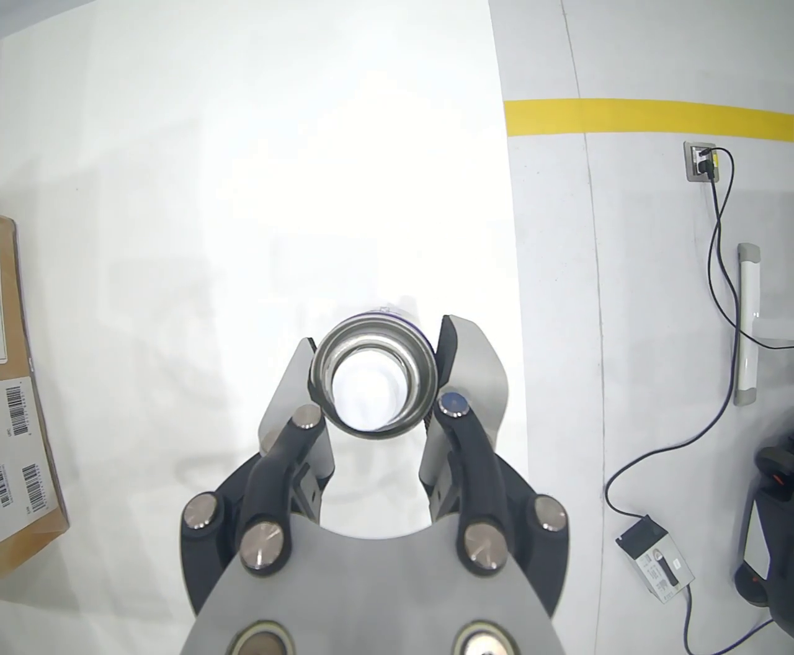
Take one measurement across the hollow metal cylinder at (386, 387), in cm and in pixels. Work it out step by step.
Physical size ≈ 4.1 cm
Edge pixels: (330, 331), (420, 421)
Apparent size = √((420 - 330)² + (421 - 331)²) = 127 px
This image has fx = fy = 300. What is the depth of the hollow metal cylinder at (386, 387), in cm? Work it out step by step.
Depth = focal length × physical size / apparent size = 300 × 4.1 / 127 = 9.7 cm
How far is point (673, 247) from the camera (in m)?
0.799
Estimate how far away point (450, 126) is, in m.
0.182
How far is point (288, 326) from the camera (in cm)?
19.1
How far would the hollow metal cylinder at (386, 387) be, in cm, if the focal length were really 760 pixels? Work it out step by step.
Depth = focal length × physical size / apparent size = 760 × 4.1 / 127 = 24.5 cm
